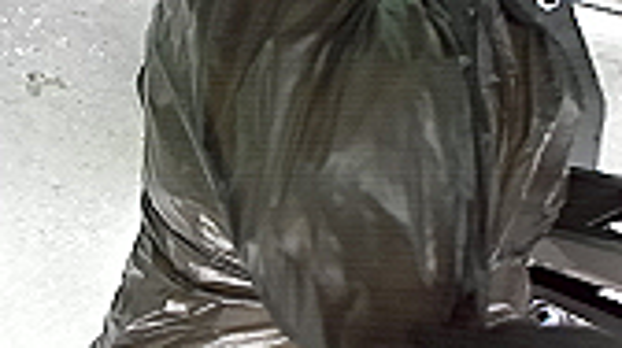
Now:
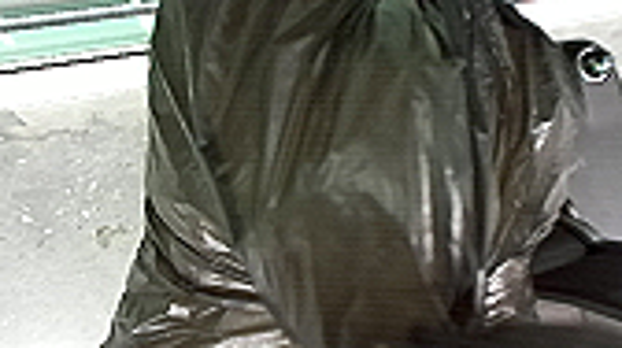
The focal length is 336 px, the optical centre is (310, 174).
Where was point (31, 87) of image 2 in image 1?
out of view
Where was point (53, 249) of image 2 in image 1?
out of view
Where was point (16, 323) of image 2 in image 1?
out of view
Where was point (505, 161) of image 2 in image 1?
moved
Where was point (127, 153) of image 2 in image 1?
[88, 0]
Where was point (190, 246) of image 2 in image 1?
moved
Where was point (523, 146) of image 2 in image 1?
moved
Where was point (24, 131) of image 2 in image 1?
out of view
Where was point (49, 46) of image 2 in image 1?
out of view
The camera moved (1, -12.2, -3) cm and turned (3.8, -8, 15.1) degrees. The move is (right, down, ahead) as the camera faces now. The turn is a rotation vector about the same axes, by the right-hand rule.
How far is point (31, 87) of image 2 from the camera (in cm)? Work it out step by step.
In image 1: out of view, so can't triangulate
Depth ≈ 68.2 cm
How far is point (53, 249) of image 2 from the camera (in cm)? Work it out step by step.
In image 1: out of view, so can't triangulate
Depth ≈ 64.9 cm
